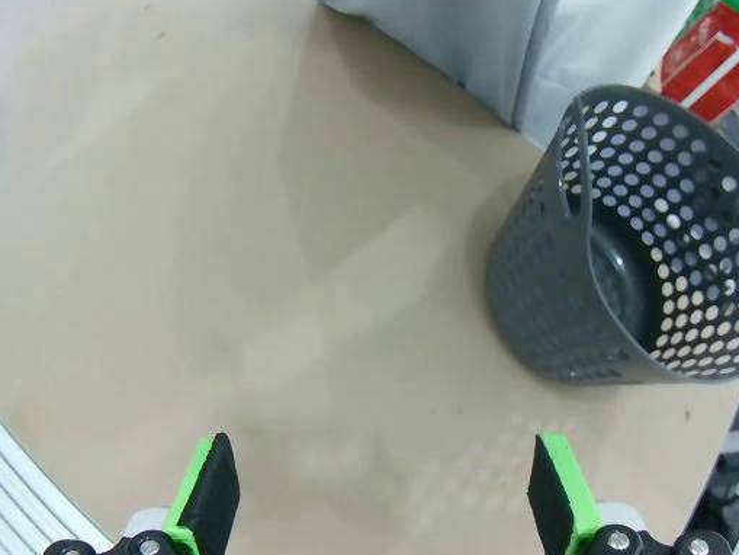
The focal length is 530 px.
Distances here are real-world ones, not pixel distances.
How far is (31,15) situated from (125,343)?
48.0 cm

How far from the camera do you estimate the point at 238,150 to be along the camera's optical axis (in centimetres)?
52.4

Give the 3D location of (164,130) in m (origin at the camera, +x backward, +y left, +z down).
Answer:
(-0.517, 0.217, -0.157)

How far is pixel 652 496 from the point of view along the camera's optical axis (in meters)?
0.486

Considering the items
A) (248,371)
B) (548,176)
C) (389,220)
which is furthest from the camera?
(389,220)

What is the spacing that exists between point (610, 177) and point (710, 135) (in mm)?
125

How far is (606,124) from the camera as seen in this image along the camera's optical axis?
0.431 m

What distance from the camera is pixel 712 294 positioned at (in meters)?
0.451

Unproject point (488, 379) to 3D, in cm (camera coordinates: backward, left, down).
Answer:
(-49.5, -11.5, 9.9)

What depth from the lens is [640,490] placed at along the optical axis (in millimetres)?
486

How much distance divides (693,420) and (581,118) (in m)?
0.402

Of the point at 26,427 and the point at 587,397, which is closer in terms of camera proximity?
the point at 26,427

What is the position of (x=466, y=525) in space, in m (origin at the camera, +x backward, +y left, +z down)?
(-0.448, -0.089, 0.230)

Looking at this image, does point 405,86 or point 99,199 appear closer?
point 99,199

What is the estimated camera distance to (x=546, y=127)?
1.922ft

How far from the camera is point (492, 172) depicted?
569mm

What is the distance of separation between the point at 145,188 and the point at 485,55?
14.93 inches

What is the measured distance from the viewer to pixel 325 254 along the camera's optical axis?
505mm

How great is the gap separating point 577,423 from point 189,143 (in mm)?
493

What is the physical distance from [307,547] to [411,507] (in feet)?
0.332

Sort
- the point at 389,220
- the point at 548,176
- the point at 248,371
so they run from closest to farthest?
the point at 548,176 → the point at 248,371 → the point at 389,220

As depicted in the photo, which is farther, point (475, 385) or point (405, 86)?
point (405, 86)

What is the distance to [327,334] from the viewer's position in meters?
0.482
